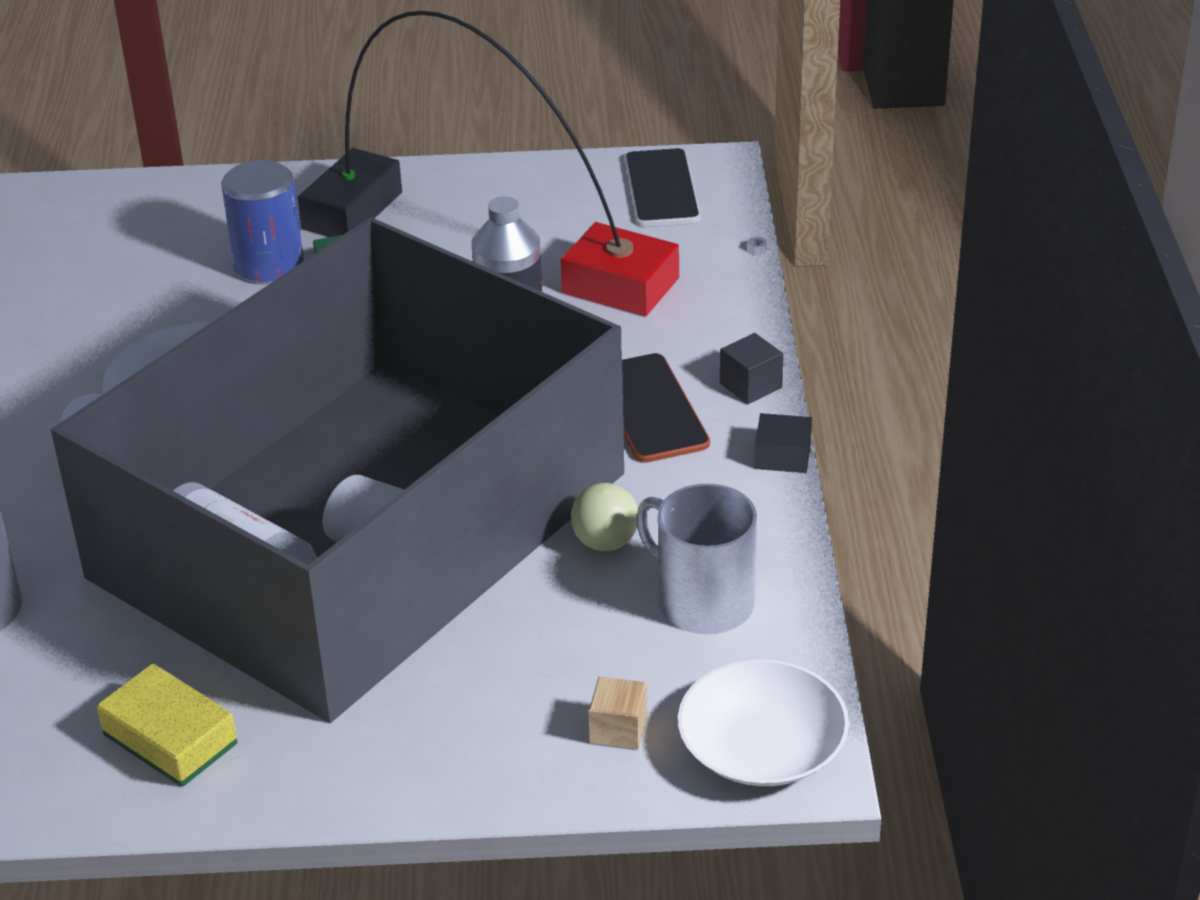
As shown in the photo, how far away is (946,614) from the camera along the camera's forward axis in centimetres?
289.4

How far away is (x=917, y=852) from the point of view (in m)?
2.92

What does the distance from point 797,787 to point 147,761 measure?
525 mm

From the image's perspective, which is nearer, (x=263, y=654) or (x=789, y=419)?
(x=263, y=654)

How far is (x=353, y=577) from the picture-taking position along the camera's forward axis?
1.82m

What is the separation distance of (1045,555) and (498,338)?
0.60 meters

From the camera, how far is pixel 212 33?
4.65 metres

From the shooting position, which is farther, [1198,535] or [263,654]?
[263,654]

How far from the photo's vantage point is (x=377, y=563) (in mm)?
1837

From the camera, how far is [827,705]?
1846mm

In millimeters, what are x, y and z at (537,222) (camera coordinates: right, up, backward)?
(-67, 246, -2444)

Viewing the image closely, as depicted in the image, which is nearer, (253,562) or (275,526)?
(253,562)

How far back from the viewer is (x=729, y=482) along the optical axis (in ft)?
6.89

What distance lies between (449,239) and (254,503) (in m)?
0.46

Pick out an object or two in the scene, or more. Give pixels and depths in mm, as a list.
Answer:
- sponge (167, 724): 1827 mm
- phone (658, 411): 2171 mm

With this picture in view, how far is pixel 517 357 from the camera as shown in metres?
2.11

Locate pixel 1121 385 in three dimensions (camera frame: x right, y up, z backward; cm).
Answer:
(44.6, 5.5, -193.8)

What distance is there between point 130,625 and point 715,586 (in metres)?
0.51
